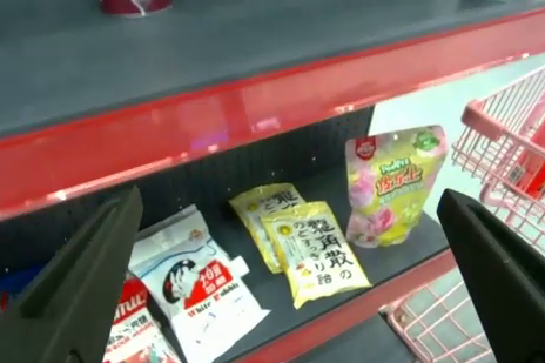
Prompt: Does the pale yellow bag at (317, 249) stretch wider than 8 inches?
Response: nope

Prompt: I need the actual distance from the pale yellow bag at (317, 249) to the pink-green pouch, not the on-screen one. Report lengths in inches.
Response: 6.2

